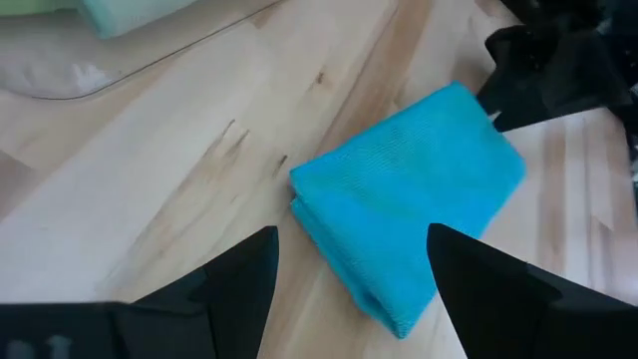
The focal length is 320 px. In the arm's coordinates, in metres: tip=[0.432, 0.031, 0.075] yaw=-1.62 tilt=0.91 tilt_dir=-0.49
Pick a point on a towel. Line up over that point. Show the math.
Towel: at (409, 203)
Going straight down, the gripper lands at: (273, 273)
Error right in the image ≈ 0.076 m
Error up in the image ≈ 0.045 m
Image right, in the arm's axes = (cos(yaw), sin(yaw)) = (cos(-1.62), sin(-1.62)) = (-0.049, -0.999)
Image up, in the arm's axes = (-sin(yaw), cos(yaw)) = (0.999, -0.049)
Move = error right × image right + error up × image up = 0.076 × (-0.049, -0.999) + 0.045 × (0.999, -0.049) = (0.041, -0.078) m
New position = tip + move = (0.432, 0.031) + (0.041, -0.078) = (0.473, -0.047) m
Length of the move = √(0.041² + (-0.078)²) = 0.088 m
Lined up before moving (within 0.02 m)? 0.088 ≥ 0.02, so no
